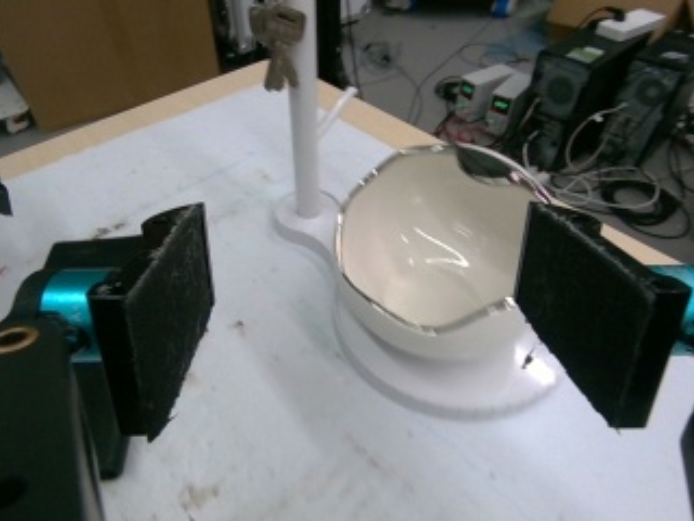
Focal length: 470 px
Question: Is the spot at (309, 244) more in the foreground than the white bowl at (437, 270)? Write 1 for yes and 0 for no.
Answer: 0

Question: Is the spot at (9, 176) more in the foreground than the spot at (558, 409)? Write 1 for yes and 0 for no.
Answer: 0

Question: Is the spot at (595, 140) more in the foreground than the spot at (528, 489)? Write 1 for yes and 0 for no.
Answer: 0

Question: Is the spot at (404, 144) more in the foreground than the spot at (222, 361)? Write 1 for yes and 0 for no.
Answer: 0

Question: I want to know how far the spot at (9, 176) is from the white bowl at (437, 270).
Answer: 18.0 in

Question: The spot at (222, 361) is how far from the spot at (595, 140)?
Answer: 62.4 in

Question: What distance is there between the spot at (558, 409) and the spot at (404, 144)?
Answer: 13.0 in

